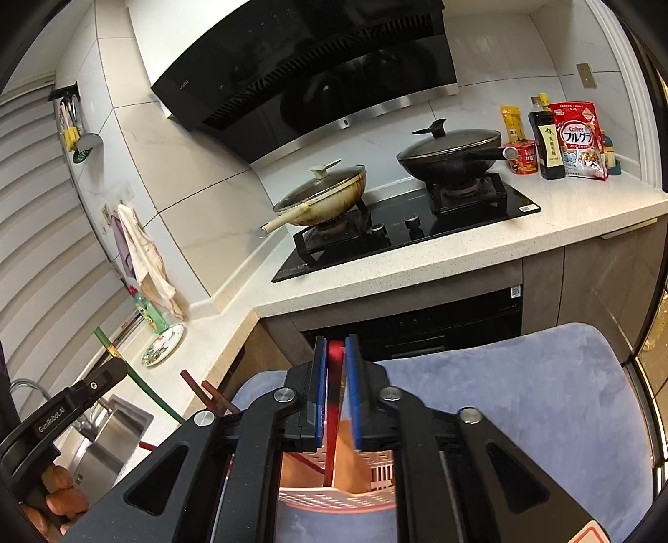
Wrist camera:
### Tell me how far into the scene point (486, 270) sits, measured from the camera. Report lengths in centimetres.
Point (486, 270) sits 48.4 cm from the camera.

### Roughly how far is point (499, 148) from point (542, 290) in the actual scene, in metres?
The segment joining point (499, 148) and point (542, 290) has a length of 0.357 m.

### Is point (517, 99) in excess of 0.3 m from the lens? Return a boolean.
true

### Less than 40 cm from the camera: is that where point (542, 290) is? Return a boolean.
false

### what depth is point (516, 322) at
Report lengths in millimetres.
Along the camera's viewing axis, point (516, 322) is 540 mm out.

